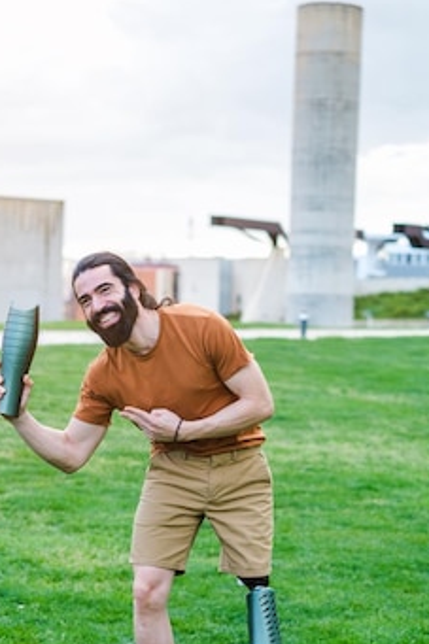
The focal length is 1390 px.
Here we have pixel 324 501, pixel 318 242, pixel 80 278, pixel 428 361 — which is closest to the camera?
pixel 80 278

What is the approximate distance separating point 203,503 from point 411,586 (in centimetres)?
353

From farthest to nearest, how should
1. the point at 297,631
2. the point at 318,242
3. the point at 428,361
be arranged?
the point at 318,242 → the point at 428,361 → the point at 297,631

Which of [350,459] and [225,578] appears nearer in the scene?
[225,578]

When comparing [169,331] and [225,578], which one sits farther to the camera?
[225,578]

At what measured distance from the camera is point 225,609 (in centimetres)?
794

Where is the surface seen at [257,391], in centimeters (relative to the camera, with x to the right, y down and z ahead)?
(17, 27, 529)

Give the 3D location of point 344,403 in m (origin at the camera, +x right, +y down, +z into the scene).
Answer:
(1.65, 1.03, 17.61)

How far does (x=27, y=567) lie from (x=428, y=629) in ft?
8.87

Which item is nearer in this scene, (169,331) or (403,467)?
(169,331)

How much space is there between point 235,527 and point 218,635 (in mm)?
2034

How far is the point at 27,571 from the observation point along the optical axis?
28.7 ft

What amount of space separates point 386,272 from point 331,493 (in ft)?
208

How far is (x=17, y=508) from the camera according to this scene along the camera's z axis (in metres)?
10.9

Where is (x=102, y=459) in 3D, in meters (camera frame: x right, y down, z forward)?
(-1.05, 1.30, 13.12)

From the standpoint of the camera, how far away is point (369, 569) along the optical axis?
9126 millimetres

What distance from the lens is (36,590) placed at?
8.26 meters

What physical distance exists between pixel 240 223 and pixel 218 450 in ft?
131

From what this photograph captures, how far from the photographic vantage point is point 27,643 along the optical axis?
7136 mm

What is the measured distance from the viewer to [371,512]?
440 inches

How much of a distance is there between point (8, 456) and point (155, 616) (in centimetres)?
785

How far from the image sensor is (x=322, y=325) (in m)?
41.6

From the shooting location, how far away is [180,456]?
218 inches
